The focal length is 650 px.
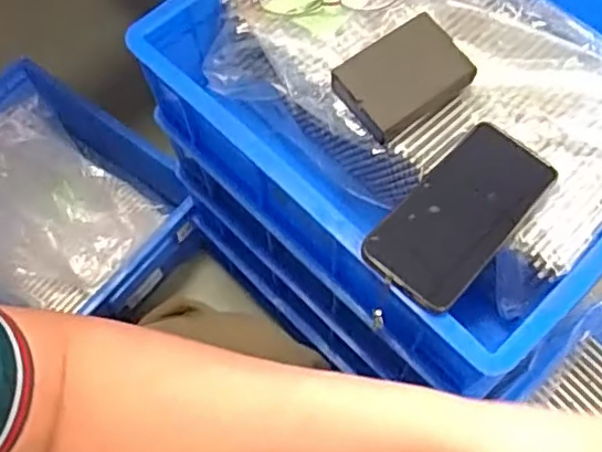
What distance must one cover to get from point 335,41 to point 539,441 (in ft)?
1.297

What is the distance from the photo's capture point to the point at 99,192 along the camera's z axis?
82.3 cm

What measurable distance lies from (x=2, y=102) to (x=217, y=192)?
39.8 cm

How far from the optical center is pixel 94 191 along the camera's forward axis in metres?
0.820

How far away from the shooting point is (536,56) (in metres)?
0.550

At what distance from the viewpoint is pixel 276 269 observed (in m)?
0.704

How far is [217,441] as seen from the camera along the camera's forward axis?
291mm

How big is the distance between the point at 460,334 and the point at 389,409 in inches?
6.53

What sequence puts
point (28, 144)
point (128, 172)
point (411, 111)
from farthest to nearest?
point (128, 172), point (28, 144), point (411, 111)

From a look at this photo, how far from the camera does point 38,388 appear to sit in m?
0.293

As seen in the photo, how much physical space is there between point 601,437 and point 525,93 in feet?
1.150

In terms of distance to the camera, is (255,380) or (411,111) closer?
(255,380)

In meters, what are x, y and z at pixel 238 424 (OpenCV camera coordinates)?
(-0.028, 0.088, 0.292)

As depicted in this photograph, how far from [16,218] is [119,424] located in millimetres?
553

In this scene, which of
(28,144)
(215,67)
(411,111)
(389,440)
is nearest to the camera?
(389,440)

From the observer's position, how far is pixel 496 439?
0.864ft

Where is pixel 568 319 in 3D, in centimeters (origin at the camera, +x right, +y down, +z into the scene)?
(26.4, 9.3, 62.4)

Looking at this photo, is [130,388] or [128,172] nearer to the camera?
[130,388]

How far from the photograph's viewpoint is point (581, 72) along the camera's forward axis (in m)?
0.527

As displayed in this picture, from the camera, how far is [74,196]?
2.666ft

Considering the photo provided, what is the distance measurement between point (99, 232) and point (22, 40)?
595 mm

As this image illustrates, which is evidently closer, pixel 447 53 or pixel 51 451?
pixel 51 451

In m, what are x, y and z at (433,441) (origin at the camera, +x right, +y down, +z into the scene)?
(0.056, 0.091, 0.271)
